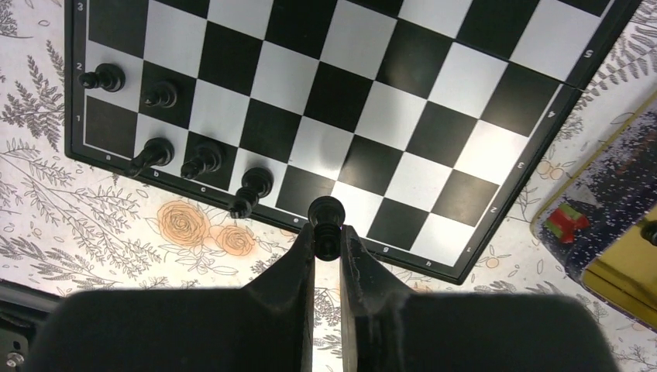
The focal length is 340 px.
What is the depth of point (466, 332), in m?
0.031
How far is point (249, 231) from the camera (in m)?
0.248
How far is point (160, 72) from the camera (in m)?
0.189
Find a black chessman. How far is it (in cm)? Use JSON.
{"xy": [254, 190], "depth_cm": 19.7}
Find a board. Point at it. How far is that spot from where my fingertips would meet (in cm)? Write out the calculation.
Where the fingertips would meet: pixel (329, 231), depth ≈ 14.9 cm
Board: pixel (395, 101), depth ≈ 18.7 cm
Ahead = object depth - fingertip depth = 18.7 - 14.9 = 3.8 cm
Right of the fingertips ≈ 3.6 cm
Down from the fingertips ≈ -6.8 cm
Straight-line distance = √(ahead² + right² + down²) = √(3.8² + 3.6² + (-6.8)²) = 8.6 cm
